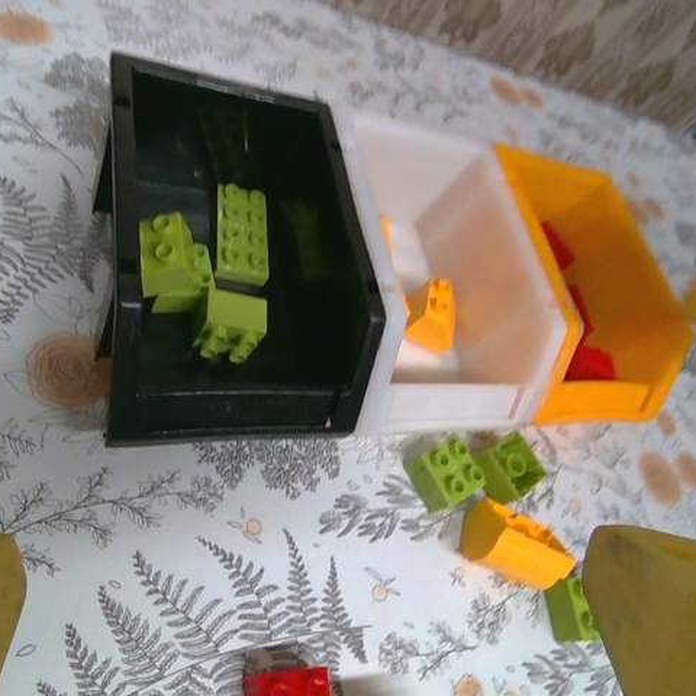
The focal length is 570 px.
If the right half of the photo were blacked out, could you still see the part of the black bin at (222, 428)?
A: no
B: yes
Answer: B
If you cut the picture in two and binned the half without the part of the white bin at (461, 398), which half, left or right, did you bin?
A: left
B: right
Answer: A
